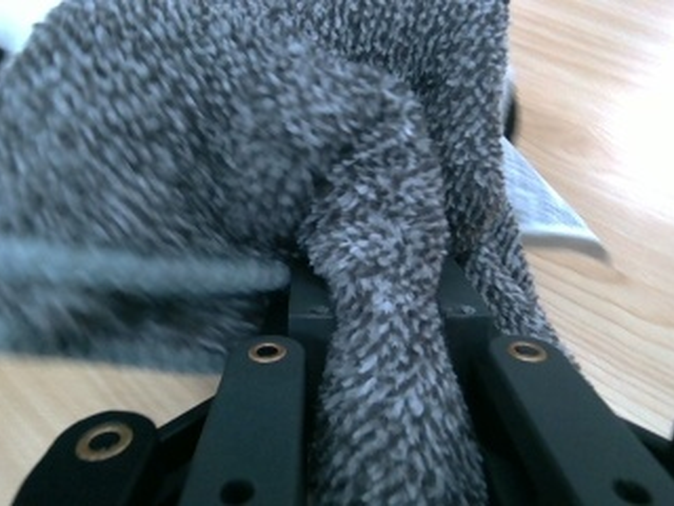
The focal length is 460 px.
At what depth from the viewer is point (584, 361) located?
0.18 m

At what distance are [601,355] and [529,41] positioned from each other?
18.7cm

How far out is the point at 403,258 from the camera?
7.9 centimetres

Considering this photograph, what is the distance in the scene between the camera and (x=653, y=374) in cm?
18.1

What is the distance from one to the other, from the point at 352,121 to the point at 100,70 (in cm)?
4.5

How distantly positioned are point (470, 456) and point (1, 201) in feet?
0.29

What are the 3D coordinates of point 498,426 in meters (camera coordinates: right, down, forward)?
(0.023, 0.025, 0.066)

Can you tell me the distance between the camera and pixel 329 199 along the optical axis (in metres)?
0.09

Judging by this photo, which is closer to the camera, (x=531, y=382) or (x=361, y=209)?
(x=531, y=382)

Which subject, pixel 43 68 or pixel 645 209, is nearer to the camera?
pixel 43 68

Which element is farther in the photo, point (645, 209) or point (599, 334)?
point (645, 209)

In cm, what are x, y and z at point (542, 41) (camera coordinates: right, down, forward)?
(12.1, -12.5, 27.0)

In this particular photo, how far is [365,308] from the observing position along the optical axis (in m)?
0.07

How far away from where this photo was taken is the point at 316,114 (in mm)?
83

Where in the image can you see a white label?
(546, 211)

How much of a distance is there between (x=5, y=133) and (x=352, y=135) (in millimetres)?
61

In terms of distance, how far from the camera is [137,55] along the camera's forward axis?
7.9cm

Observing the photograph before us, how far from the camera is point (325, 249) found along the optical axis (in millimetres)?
83
